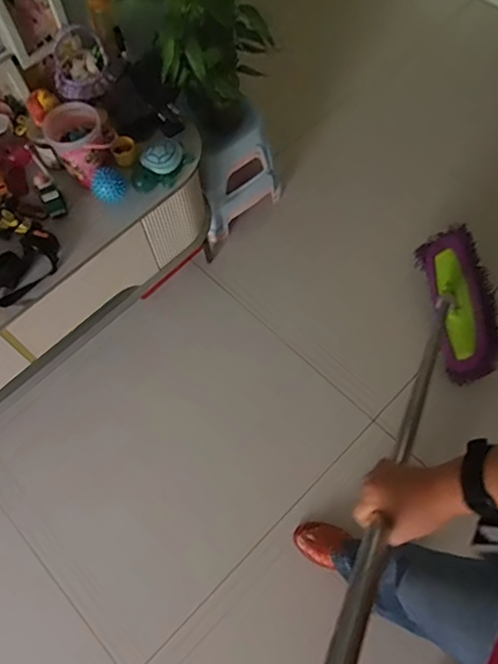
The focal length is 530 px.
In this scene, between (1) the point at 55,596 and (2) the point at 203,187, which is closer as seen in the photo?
(1) the point at 55,596

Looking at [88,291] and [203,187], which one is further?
[203,187]

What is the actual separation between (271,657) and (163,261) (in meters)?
1.001

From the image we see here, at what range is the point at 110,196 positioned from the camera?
1.082 meters

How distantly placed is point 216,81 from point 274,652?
1344 mm

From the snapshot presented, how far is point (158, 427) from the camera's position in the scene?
1526mm

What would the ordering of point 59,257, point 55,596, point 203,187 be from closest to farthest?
point 59,257 → point 55,596 → point 203,187

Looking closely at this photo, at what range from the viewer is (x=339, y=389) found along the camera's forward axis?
4.502 feet

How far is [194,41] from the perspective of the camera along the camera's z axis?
103.9 centimetres

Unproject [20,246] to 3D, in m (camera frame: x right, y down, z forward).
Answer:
(-0.463, -0.173, 1.067)

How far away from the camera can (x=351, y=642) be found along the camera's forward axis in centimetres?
41.1

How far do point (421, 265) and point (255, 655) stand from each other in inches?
42.51

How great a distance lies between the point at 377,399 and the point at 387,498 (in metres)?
0.800

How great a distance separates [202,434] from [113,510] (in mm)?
319

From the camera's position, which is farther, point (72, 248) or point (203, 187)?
point (203, 187)

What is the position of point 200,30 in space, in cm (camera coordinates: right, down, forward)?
(-9.9, -61.5, 107.1)

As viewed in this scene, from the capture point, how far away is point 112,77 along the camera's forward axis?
110.7 cm

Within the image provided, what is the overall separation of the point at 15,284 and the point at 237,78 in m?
0.711

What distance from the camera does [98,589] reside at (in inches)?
48.08

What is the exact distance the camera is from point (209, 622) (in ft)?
4.235

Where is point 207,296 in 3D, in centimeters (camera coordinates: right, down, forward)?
(-12.2, -10.4, 153.6)

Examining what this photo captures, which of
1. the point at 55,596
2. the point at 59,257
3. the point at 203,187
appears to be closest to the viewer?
the point at 59,257

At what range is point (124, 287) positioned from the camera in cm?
129.6
